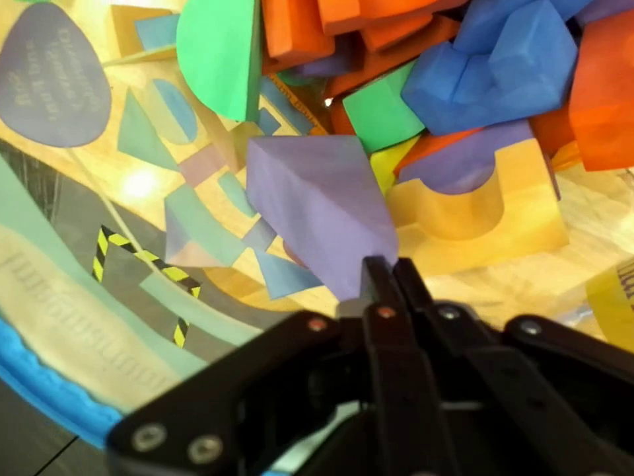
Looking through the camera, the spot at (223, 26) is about 10 inches away.
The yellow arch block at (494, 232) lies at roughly 9 inches from the camera.
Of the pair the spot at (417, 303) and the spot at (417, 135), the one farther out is the spot at (417, 135).
